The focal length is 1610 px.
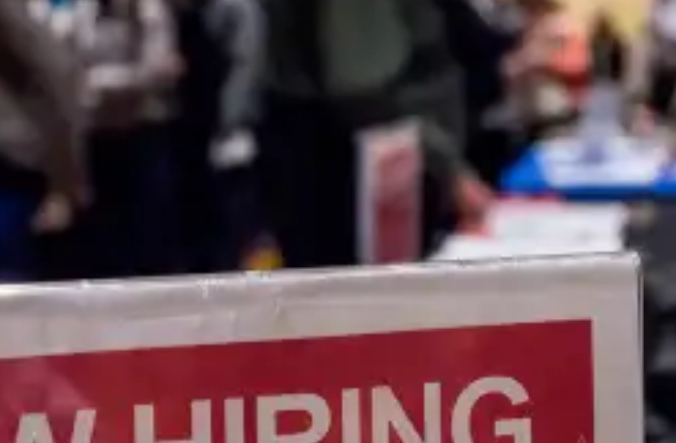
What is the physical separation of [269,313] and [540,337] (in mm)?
105

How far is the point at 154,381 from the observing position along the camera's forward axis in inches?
21.6

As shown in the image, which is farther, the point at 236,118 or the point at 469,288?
the point at 236,118

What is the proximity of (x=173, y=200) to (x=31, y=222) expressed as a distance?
195 cm

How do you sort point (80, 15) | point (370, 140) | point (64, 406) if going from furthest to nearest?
point (80, 15) > point (370, 140) > point (64, 406)

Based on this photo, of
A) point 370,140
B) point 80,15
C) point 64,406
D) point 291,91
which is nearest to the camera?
point 64,406

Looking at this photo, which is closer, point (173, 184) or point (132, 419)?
point (132, 419)

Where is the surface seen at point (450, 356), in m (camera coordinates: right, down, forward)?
(0.04, 0.05, 0.58)

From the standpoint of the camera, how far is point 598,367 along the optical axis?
0.60 m

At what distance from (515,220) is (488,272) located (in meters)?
1.90

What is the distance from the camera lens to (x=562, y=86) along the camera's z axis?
5.60 meters

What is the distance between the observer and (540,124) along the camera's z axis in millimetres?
4813

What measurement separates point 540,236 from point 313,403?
176 centimetres

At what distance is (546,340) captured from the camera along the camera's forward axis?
1.96ft

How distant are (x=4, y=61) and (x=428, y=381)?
2.33 meters

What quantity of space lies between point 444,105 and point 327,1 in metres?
0.28

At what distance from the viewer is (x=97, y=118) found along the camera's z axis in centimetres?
448

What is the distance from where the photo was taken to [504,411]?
1.95 feet

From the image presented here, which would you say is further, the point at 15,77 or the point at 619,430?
the point at 15,77

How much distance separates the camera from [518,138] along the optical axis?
4.32 meters

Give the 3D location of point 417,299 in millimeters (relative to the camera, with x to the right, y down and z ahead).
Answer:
(28, 27, 576)

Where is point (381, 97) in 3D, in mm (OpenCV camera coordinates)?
(70, -199, 2585)

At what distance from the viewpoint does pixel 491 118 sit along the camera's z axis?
3.94 meters
